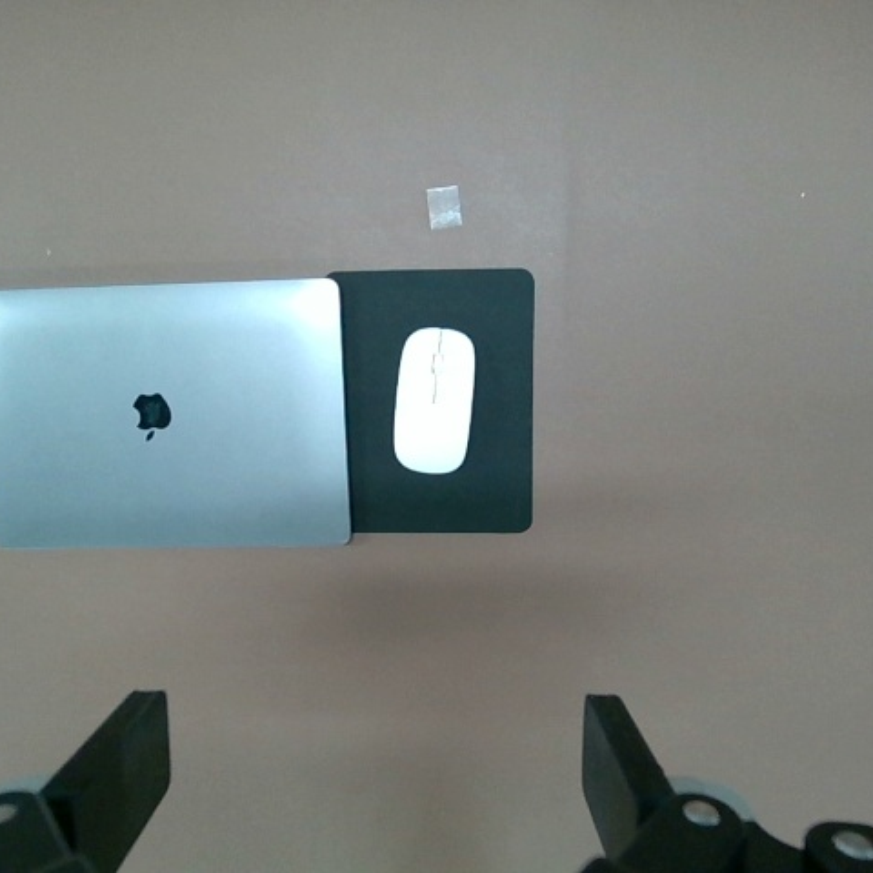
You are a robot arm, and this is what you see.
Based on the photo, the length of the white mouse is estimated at 113 millimetres.
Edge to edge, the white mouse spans 58 millimetres.
